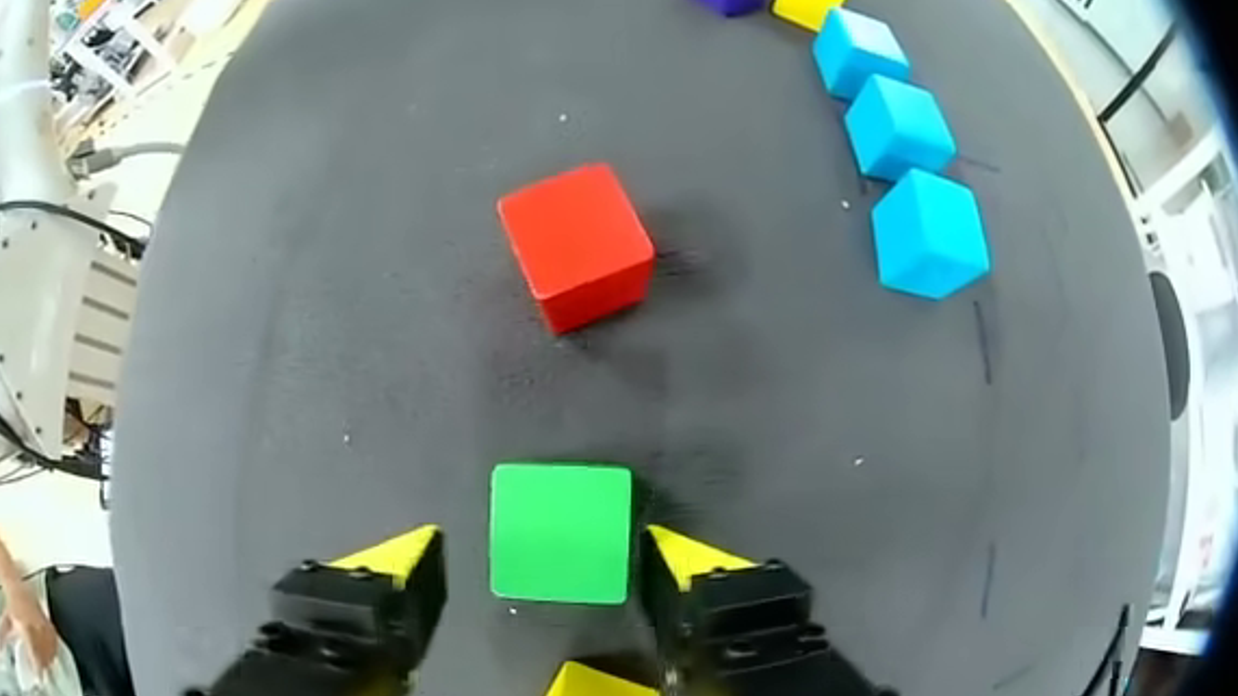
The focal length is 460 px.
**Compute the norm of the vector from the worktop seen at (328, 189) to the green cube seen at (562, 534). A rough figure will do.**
149 millimeters.

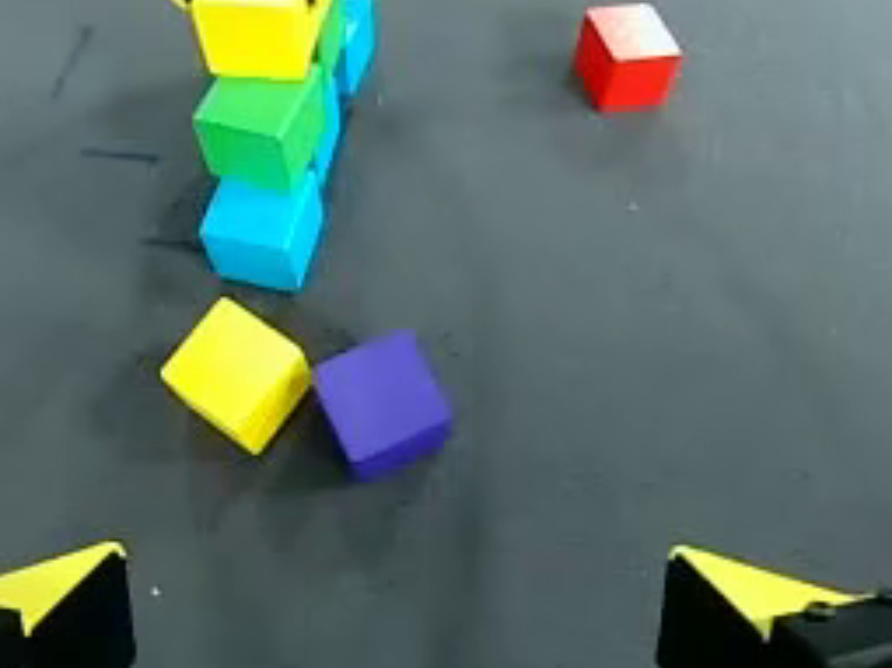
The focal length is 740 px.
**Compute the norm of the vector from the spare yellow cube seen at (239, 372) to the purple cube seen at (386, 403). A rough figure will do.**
42 millimeters.

